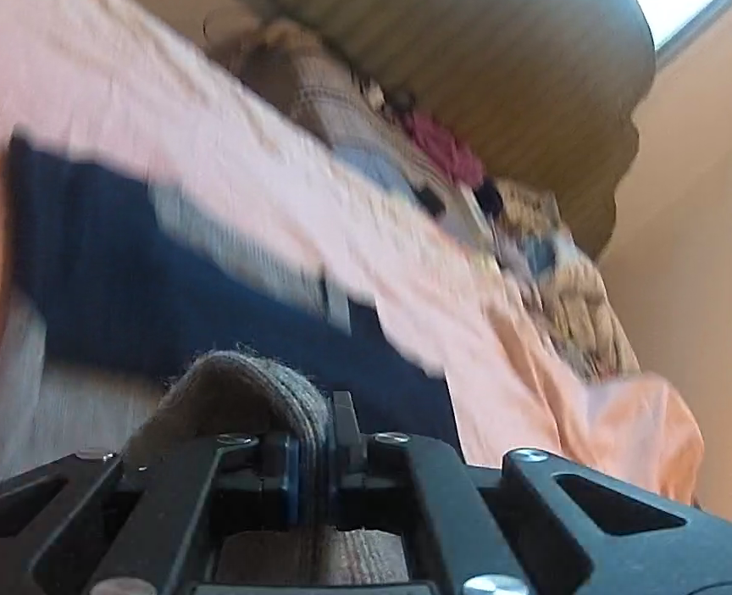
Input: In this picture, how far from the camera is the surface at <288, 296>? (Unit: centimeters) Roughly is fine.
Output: 50 centimeters.
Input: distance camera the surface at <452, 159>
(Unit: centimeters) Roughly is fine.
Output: 166 centimeters.
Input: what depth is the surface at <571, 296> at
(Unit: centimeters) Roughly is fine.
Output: 159 centimeters.
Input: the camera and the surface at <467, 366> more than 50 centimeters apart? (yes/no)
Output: Yes.
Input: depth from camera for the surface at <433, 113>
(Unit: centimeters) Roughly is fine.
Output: 176 centimeters.
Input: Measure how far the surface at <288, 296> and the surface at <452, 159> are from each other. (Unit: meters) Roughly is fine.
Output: 1.25 meters.
